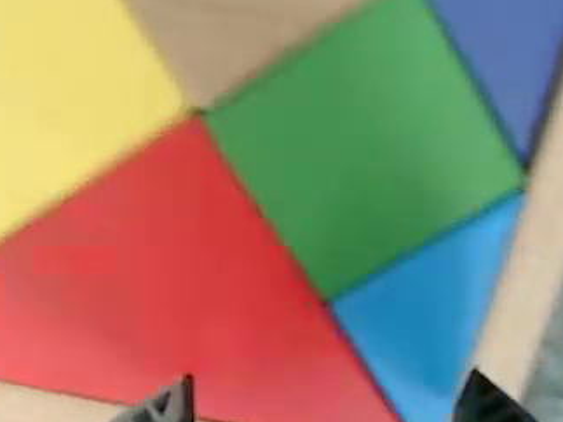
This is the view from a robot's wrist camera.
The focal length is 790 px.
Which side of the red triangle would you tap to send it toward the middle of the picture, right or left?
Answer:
left
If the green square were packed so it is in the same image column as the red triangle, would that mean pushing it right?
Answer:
no
